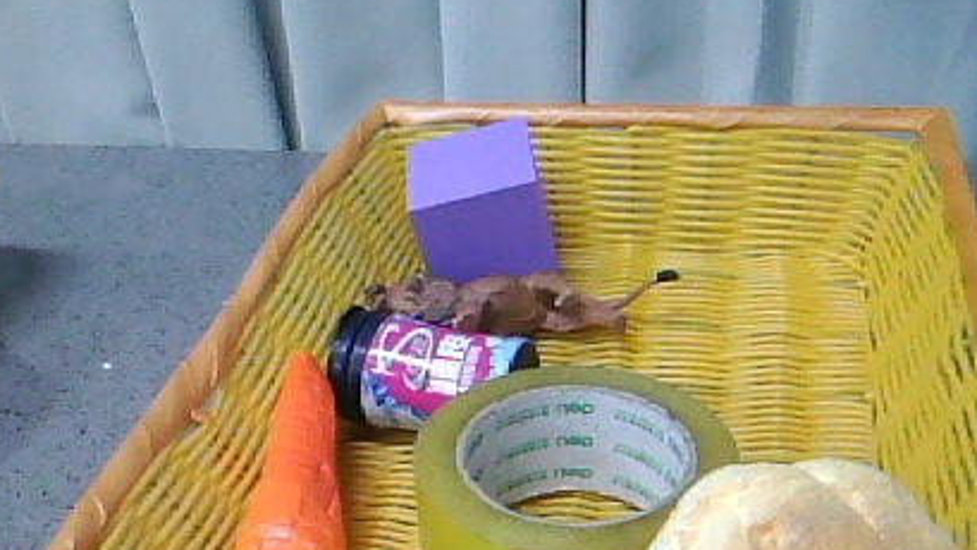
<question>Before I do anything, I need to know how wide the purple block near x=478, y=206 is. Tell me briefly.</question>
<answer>Looks like 5.9 centimetres.</answer>
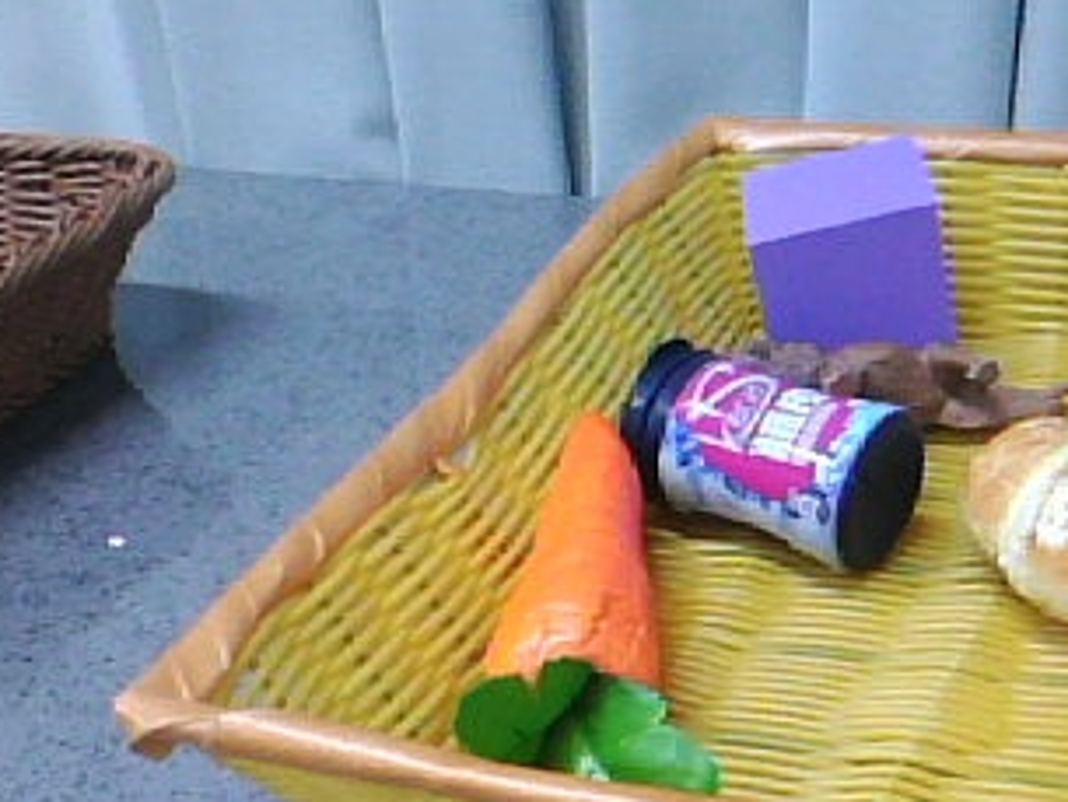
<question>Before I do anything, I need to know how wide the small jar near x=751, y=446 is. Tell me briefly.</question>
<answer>Looks like 4.2 centimetres.</answer>
